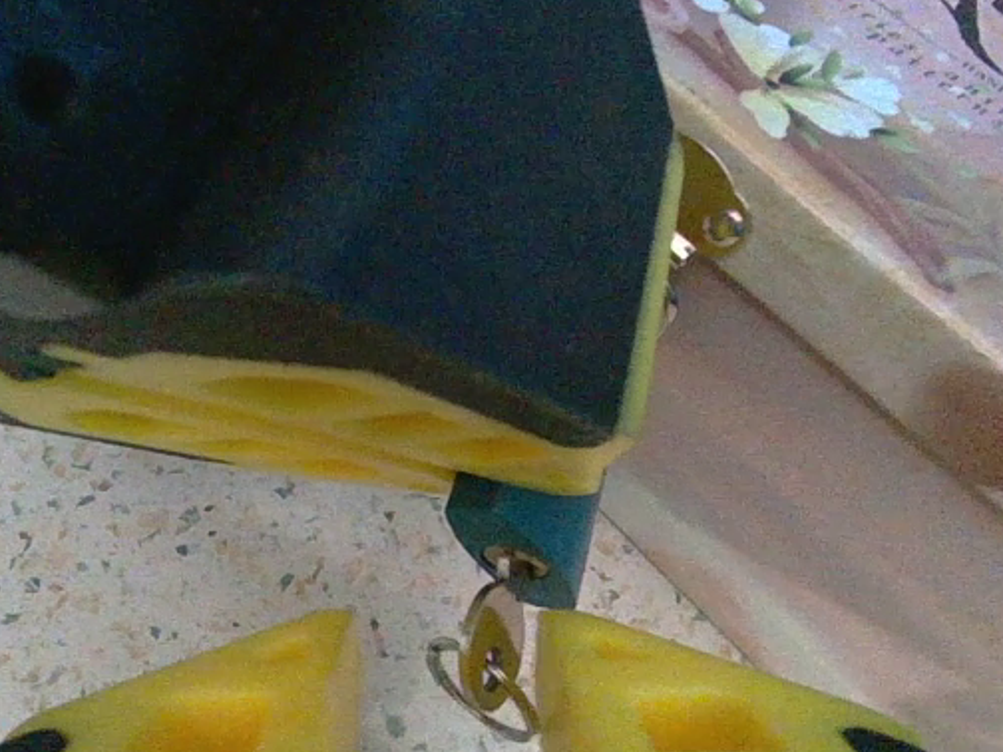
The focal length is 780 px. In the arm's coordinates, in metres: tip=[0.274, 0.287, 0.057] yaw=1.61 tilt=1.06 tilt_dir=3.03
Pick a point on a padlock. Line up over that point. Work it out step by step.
Padlock: at (526, 520)
Where the gripper would land: (446, 649)
Gap right in the picture ≈ 0.002 m
Gap up in the picture ≈ 0.008 m
Picture right, in the arm's axes = (cos(yaw), sin(yaw)) = (cos(1.61), sin(1.61)) = (-0.039, 0.999)
Picture up, in the arm's axes = (-sin(yaw), cos(yaw)) = (-0.999, -0.039)
Move = gap right · picture right + gap up · picture up = 0.002 · (-0.039, 0.999) + 0.008 · (-0.999, -0.039) = (-0.008, 0.002) m
Goal = tip + move = (0.274, 0.287) + (-0.008, 0.002) = (0.266, 0.289) m
Distance to move = √((-0.008)² + 0.002²) = 0.008 m
Lined up already (within 0.02 m)? 0.008 < 0.02, so yes
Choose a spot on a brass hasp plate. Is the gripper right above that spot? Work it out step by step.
Brass hasp plate: at (709, 203)
Where the gripper would land: (446, 649)
Gap right in the picture ≈ 0.026 m
Gap up in the picture ≈ 0.050 m
Picture right, in the arm's axes = (cos(yaw), sin(yaw)) = (cos(1.61), sin(1.61)) = (-0.039, 0.999)
Picture up, in the arm's axes = (-sin(yaw), cos(yaw)) = (-0.999, -0.039)
Move = gap right · picture right + gap up · picture up = 0.026 · (-0.039, 0.999) + 0.050 · (-0.999, -0.039) = (-0.051, 0.024) m
Goal = tip + move = (0.274, 0.287) + (-0.051, 0.024) = (0.223, 0.311) m
Distance to move = √((-0.051)² + 0.024²) = 0.056 m
Lined up (within 0.02 m)? 0.056 ≥ 0.02, so no
